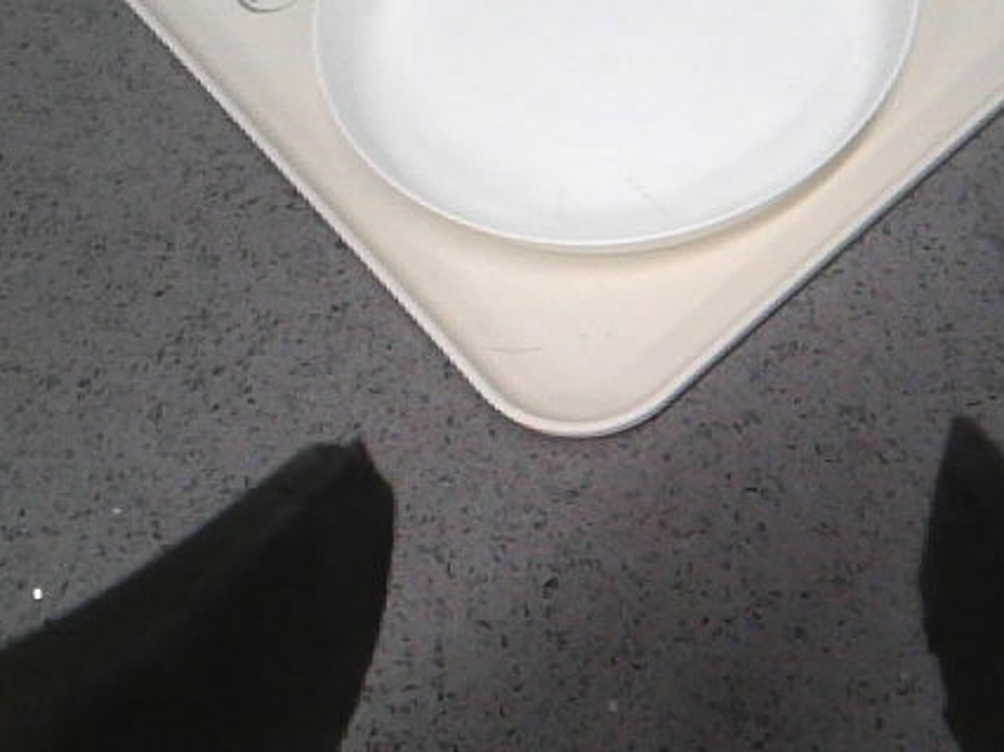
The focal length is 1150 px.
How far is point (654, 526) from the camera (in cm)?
29.0
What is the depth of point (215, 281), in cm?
34.0
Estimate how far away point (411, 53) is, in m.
0.369
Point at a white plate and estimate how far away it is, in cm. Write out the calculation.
Location: (621, 5)
Edge pixels: (316, 12), (915, 12)
Size in pixels = 915 − 316 = 599 px
Physical size ≈ 18.2 cm
Depth = focal length × physical size ÷ size in pixels = 1150 × 18.2 ÷ 599 = 34.9 cm
